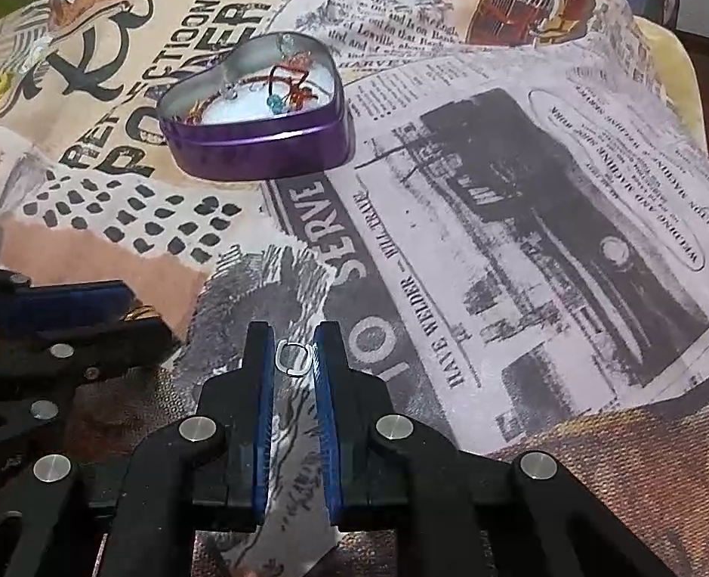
<question>How far would I have to move to get from the surface at column 32, row 237 to the surface at column 199, row 342 in a straight line?
a: 10.7cm b: 4.2cm c: 6.7cm</question>
<answer>a</answer>
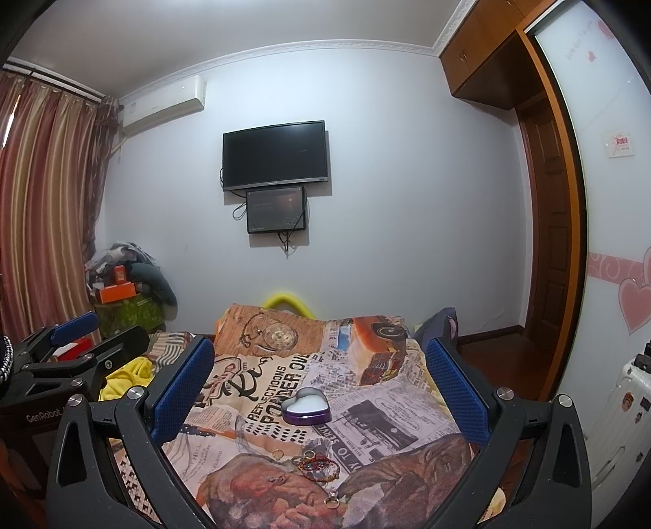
<question>How far would I have to move to get from the surface at column 326, row 435 to the surface at column 154, row 276 in a straight line?
a: 174.2cm b: 357.0cm c: 731.6cm</question>
<answer>a</answer>
